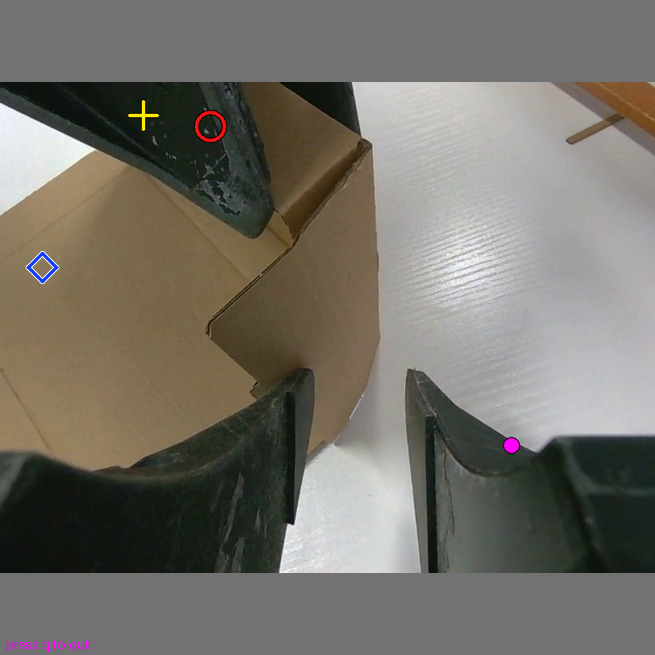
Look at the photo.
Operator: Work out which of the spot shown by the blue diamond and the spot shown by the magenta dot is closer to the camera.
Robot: spot shown by the magenta dot
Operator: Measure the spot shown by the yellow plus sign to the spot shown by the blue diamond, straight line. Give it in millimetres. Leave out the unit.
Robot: 219
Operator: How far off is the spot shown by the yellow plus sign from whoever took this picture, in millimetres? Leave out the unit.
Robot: 103
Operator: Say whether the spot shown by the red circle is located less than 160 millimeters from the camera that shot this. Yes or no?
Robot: Yes.
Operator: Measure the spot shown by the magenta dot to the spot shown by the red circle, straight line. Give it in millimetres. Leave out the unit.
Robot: 91
